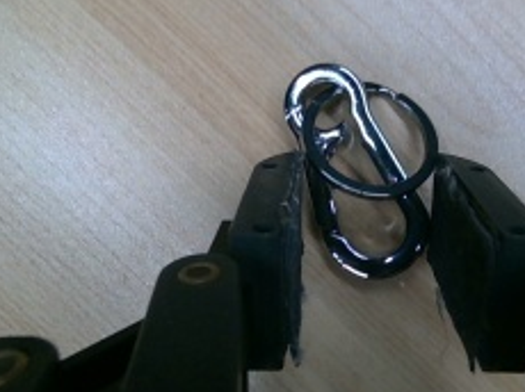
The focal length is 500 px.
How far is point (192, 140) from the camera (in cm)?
11.4
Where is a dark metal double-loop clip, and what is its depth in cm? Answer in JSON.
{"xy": [327, 80], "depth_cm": 11.2}
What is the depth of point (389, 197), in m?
0.10
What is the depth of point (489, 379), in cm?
11.2
